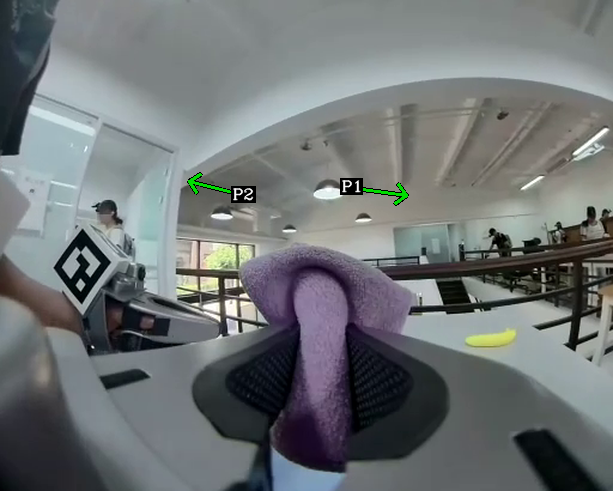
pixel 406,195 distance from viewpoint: 19.6 ft
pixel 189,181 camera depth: 7.4 ft
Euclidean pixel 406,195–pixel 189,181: 21.7 ft
